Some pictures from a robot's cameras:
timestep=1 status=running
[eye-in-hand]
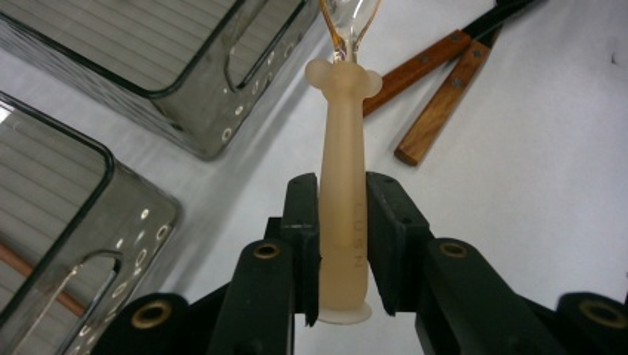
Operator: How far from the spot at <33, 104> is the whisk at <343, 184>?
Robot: The Euclidean distance from the whisk at <343, 184> to the spot at <33, 104> measures 0.224 m.
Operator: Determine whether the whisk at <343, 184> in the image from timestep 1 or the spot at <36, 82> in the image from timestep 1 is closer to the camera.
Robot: Comparing the whisk at <343, 184> in the image from timestep 1 and the spot at <36, 82> in the image from timestep 1, the smaller distance from the camera belongs to the whisk at <343, 184> in the image from timestep 1.
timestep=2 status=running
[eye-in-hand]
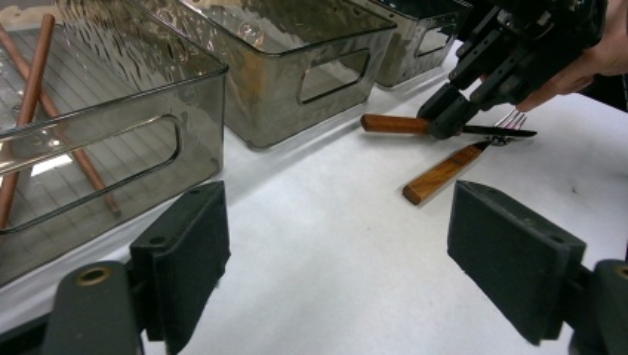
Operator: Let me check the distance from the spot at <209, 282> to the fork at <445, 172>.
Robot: Measured point to point, the spot at <209, 282> and the fork at <445, 172> are 0.215 m apart.
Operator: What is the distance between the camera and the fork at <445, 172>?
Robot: From where the picture was taken, the fork at <445, 172> is about 0.254 m away.
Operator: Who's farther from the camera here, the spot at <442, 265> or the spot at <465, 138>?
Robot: Comparing the spot at <465, 138> and the spot at <442, 265>, the more distant object is the spot at <465, 138>.
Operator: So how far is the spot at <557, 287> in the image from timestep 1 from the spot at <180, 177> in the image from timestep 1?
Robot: The spot at <180, 177> in the image from timestep 1 lies at a distance from the spot at <557, 287> in the image from timestep 1 of about 0.226 m.
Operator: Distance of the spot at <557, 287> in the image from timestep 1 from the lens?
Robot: Seen from the camera, the spot at <557, 287> in the image from timestep 1 lies at a depth of 0.178 m.
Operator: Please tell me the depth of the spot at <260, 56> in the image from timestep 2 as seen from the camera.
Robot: From where the picture was taken, the spot at <260, 56> in the image from timestep 2 is about 0.189 m away.
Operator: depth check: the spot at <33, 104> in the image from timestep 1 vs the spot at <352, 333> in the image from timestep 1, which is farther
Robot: Measured from the camera, the farther of the spot at <33, 104> in the image from timestep 1 and the spot at <352, 333> in the image from timestep 1 is the spot at <33, 104> in the image from timestep 1.
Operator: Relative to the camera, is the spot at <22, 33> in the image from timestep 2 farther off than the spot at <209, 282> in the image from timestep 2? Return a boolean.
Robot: true
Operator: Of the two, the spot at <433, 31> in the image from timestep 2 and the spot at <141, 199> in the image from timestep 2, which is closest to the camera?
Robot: Between the spot at <433, 31> in the image from timestep 2 and the spot at <141, 199> in the image from timestep 2, the one closer to the camera is the spot at <141, 199> in the image from timestep 2.
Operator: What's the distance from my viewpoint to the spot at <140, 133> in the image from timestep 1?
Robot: Measured from the camera, the spot at <140, 133> in the image from timestep 1 is 0.199 m away.
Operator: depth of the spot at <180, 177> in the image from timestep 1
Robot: The distance between the lens and the spot at <180, 177> in the image from timestep 1 is 0.192 m.
